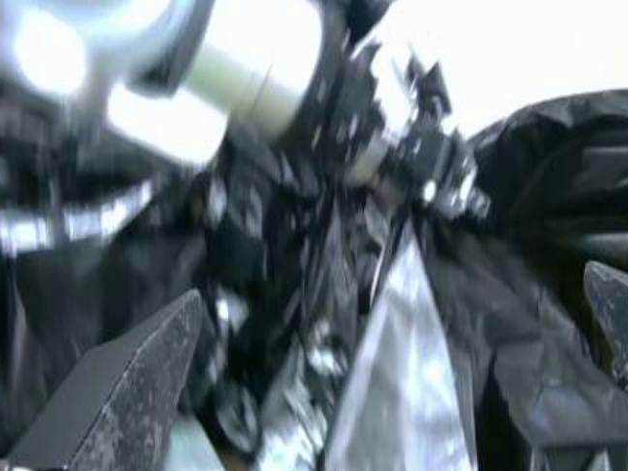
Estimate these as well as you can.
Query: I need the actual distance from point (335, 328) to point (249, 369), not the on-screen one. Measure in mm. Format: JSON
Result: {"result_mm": 127}
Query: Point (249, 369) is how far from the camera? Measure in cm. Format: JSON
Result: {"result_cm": 60}
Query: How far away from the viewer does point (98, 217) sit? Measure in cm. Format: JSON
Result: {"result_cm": 51}
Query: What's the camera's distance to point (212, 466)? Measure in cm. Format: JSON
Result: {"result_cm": 54}
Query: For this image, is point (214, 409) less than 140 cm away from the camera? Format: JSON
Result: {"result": true}
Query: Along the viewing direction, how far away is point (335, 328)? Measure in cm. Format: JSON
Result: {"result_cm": 54}
